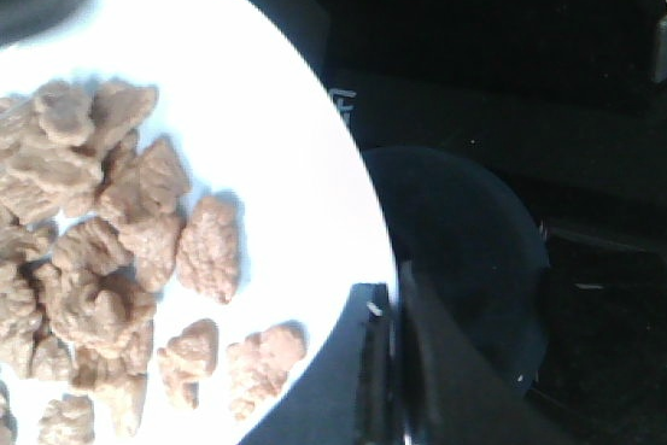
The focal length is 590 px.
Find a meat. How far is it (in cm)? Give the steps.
Location: (208, 252)
Endpoints: (208, 197), (208, 296)
Apparent size = 296 − 197 = 99 px
True size ≈ 2.3 cm
Depth = focal length × true size ÷ apparent size = 590 × 2.3 ÷ 99 = 13.7 cm
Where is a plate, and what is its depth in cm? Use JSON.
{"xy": [258, 134], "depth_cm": 13.2}
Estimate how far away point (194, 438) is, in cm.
14.5
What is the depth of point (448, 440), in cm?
6.5
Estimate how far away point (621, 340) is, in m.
0.203
